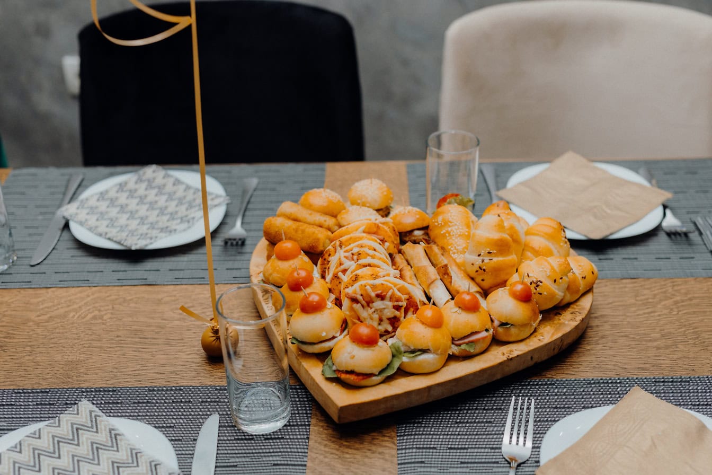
The white ceramic plate at pixel (x=167, y=240), length end to end?
Answer: close to 0.2 metres
Is the appetizer platter at pixel (x=415, y=296) or the brown kraft napkin at pixel (x=584, y=197) the larger object?
Answer: The appetizer platter, I'd say.
Can you measure the brown kraft napkin at pixel (x=584, y=197) to the patterned cloth napkin at pixel (x=142, y=208)?
Answer: Around 0.6 metres.
